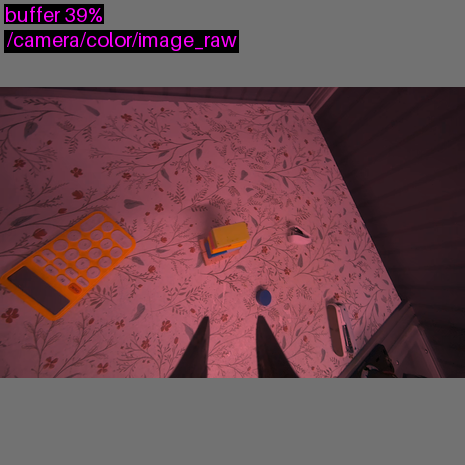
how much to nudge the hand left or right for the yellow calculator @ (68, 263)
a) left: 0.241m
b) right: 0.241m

a)

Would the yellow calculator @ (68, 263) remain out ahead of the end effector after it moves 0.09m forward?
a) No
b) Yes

b)

